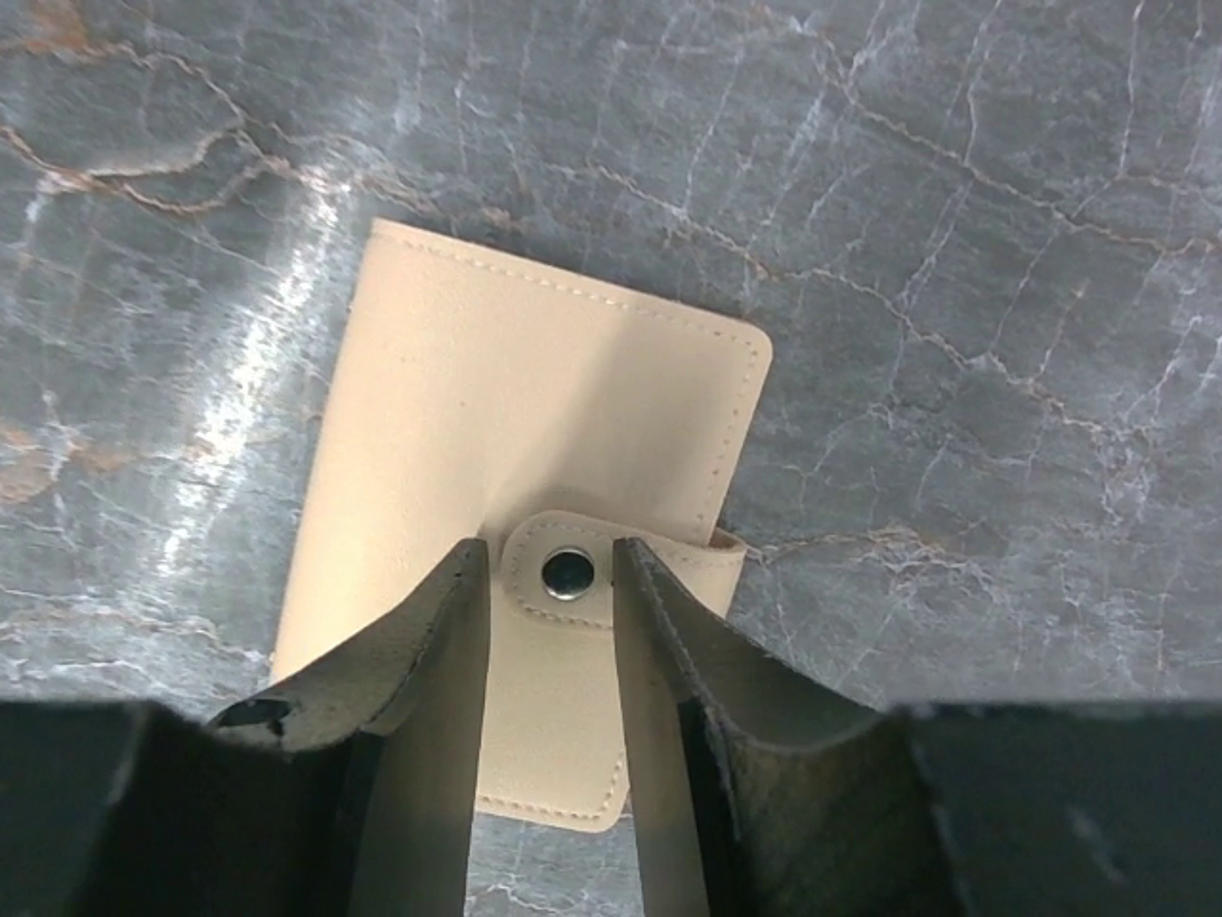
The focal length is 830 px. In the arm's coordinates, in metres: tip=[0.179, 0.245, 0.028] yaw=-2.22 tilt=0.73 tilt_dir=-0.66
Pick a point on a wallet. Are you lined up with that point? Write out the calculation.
Wallet: at (543, 396)
Where the gripper would land if lowered vertically: (552, 541)
Offset right in the image: about -0.002 m
Offset up in the image: about 0.029 m
Image right, in the arm's axes = (cos(yaw), sin(yaw)) = (cos(-2.22), sin(-2.22)) = (-0.605, -0.797)
Image up, in the arm's axes = (-sin(yaw), cos(yaw)) = (0.797, -0.605)
Move = offset right * image right + offset up * image up = -0.002 * (-0.605, -0.797) + 0.029 * (0.797, -0.605) = (0.024, -0.016) m
Target = tip + move = (0.179, 0.245) + (0.024, -0.016) = (0.203, 0.229) m
Distance to move = sqrt(0.024^2 + (-0.016)^2) = 0.029 m
Lined up (within 0.02 m)? 0.029 >= 0.02, so no
